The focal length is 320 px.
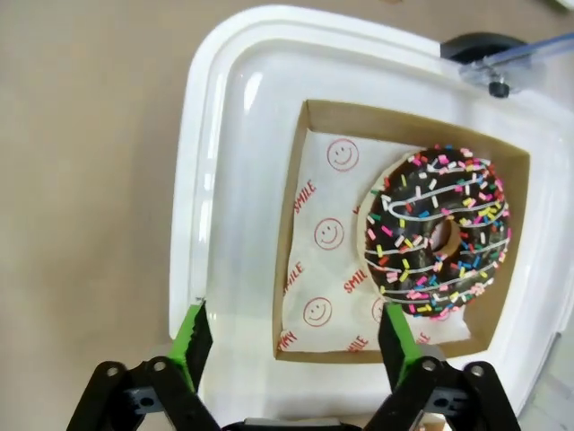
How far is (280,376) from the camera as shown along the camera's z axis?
0.191m

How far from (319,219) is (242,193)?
44mm

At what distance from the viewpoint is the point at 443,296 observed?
0.499ft

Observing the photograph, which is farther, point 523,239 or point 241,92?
point 523,239

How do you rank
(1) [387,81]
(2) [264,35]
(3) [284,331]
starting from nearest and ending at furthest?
1. (2) [264,35]
2. (1) [387,81]
3. (3) [284,331]

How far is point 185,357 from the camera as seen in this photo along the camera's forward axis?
0.102m

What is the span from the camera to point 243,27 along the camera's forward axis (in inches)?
5.40

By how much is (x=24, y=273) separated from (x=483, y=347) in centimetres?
31.1

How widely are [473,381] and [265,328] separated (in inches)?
4.96

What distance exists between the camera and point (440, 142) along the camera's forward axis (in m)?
0.161

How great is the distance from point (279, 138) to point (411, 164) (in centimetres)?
6.8

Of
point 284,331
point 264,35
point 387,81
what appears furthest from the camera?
point 284,331

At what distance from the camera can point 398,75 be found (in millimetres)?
160

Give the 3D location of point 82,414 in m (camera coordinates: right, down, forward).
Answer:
(-0.058, 0.054, 0.067)

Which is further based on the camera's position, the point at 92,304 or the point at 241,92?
the point at 92,304

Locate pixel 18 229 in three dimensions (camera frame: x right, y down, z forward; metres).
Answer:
(-0.181, 0.005, 0.165)

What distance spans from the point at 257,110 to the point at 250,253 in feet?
0.250

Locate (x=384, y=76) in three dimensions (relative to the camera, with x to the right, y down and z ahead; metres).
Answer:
(0.053, -0.080, 0.161)

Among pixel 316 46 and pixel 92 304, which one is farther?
pixel 92 304

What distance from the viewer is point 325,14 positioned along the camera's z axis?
13.9cm

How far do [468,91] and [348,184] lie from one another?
0.096 metres

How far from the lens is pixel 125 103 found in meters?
0.162

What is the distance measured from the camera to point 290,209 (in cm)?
16.5
